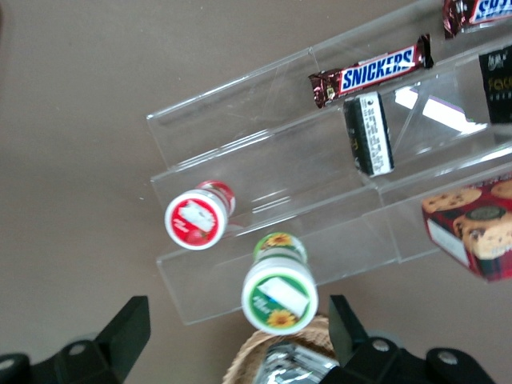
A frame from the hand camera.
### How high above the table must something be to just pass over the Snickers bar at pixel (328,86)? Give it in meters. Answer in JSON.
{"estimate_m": 0.050}

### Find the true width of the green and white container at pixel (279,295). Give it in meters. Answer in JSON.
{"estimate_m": 0.052}

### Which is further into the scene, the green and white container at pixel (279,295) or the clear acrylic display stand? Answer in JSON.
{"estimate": "clear acrylic display stand"}

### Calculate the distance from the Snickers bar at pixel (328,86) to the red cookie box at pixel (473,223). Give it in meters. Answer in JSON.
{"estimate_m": 0.228}

